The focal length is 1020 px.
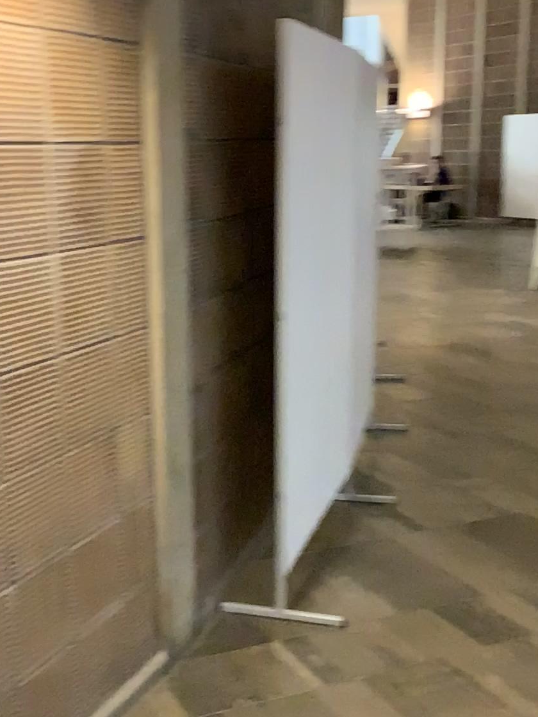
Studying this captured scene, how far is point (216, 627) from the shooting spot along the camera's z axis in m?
3.37

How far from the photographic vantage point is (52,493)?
254cm

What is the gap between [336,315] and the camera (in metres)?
4.07

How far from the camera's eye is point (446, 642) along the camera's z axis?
3.30 meters

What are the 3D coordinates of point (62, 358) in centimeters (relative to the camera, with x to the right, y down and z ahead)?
(-52, 0, 254)

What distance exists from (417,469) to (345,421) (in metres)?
0.50

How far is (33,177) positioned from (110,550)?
1085 mm

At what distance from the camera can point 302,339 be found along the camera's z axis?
367 centimetres

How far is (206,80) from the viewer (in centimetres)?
336

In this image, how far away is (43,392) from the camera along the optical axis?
247 centimetres

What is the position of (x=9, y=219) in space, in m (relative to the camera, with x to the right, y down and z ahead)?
(-0.59, -0.32, 2.29)

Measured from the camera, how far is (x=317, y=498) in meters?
4.06

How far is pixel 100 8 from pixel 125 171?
1.39 ft

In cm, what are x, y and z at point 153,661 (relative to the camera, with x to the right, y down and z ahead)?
(-35, 92, 308)

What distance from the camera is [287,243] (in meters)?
3.53
